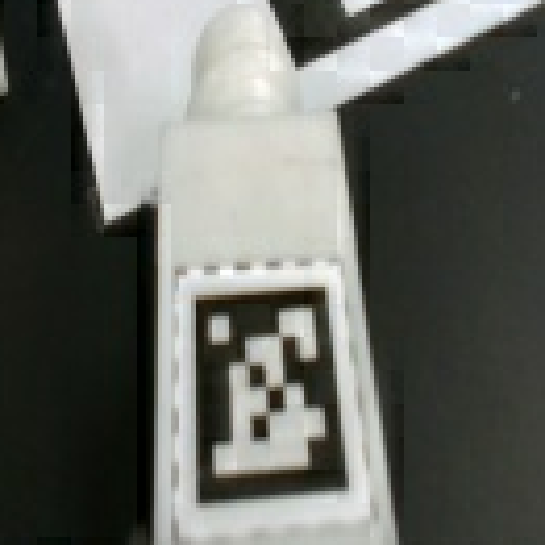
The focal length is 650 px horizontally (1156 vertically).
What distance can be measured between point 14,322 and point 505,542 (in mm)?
96

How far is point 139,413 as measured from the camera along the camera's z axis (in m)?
0.124

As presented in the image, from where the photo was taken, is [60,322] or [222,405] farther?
[60,322]

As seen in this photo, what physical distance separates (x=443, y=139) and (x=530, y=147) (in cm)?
2.0

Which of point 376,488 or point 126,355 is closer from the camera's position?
point 376,488

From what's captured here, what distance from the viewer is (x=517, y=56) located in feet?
0.550

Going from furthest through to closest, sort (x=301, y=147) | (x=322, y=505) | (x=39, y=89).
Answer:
(x=39, y=89), (x=301, y=147), (x=322, y=505)

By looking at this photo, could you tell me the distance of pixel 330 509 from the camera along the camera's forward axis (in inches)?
3.01

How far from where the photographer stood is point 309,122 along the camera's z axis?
0.100m

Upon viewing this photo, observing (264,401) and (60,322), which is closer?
(264,401)

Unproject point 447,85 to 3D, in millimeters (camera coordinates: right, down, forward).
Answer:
(43, -26, 163)

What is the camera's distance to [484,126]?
0.516ft

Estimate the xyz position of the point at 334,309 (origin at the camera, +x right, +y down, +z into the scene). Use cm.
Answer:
(0.8, 0.3, 8.7)

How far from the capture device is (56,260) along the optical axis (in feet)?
0.455

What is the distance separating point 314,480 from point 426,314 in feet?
0.199

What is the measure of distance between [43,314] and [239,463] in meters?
0.065

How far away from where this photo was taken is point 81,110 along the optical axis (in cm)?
15.7

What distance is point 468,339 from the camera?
133 mm

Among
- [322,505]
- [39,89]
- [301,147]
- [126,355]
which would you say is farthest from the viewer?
[39,89]

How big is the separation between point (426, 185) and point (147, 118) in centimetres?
6.6

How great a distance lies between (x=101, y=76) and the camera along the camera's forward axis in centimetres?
16.2

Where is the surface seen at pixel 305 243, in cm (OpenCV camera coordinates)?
(0.5, -0.2, 9.1)

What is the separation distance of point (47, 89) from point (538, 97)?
0.119 metres
